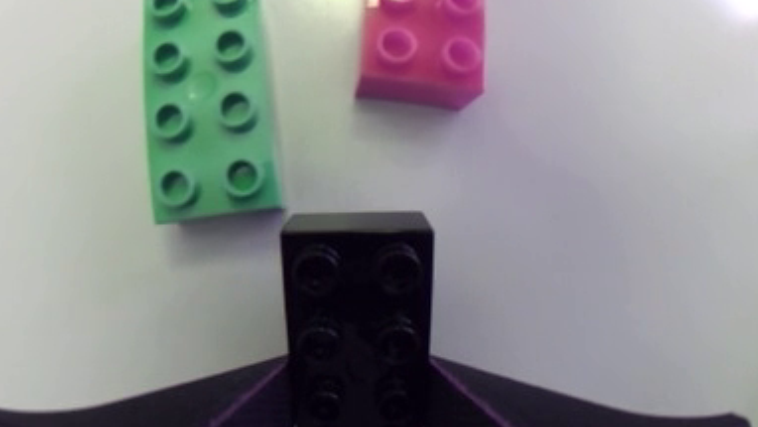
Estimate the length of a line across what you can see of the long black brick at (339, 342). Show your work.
Real size ≈ 3.1 cm
Endpoints: (288, 342), (429, 342)
Size in pixels = 429 - 288 = 141 px
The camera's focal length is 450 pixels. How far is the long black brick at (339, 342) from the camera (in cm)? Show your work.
Distance = focal length * real size / size in pixels = 450 * 3.1 / 141 = 9.9 cm
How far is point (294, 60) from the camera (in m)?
0.119
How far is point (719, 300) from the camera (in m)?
0.135
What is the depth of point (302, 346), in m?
0.096
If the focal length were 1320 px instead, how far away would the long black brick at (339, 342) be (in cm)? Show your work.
Distance = focal length * real size / size in pixels = 1320 * 3.1 / 141 = 29.0 cm
